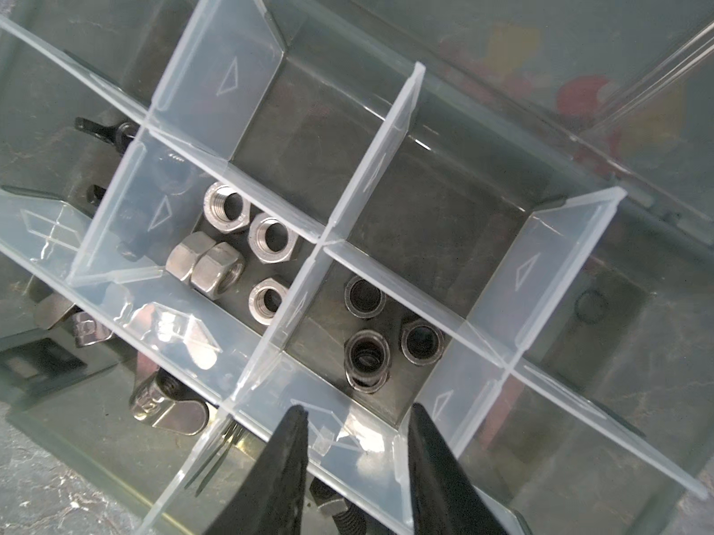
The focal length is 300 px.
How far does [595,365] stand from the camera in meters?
0.149

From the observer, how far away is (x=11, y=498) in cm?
18.6

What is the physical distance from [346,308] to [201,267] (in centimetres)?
7.2

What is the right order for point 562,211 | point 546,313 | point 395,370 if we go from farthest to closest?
point 395,370 → point 562,211 → point 546,313

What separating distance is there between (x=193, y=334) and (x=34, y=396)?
0.074m

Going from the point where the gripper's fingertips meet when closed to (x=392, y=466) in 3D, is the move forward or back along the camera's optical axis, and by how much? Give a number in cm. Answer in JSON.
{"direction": "forward", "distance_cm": 3.4}

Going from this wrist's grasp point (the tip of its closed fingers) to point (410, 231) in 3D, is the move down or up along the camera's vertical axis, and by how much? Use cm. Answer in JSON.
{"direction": "up", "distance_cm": 6.5}

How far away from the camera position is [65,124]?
6.57 inches

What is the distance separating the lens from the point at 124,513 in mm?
180

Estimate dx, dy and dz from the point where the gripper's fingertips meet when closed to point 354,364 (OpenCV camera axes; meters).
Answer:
(-0.002, -0.002, 0.057)

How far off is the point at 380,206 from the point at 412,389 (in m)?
0.091

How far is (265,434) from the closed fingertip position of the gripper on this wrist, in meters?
0.034

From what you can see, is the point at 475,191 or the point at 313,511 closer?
the point at 475,191

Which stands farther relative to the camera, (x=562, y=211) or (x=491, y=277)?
(x=491, y=277)

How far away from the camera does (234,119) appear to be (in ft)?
0.469

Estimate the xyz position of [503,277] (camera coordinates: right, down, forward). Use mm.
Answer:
(67, 4, 138)

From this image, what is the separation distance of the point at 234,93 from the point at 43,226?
101 millimetres

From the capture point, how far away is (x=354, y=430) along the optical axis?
0.138 m

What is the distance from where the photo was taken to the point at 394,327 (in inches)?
6.19

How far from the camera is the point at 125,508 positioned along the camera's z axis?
0.121m

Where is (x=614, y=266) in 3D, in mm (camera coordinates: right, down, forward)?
(123, -1, 142)

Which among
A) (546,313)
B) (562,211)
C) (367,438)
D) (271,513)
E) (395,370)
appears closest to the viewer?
(271,513)

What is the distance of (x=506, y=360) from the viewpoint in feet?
0.328

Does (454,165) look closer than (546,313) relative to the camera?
No

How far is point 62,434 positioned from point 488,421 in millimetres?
195

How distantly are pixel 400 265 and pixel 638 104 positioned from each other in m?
0.133

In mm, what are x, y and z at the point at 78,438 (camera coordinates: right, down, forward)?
(-121, 69, 132)
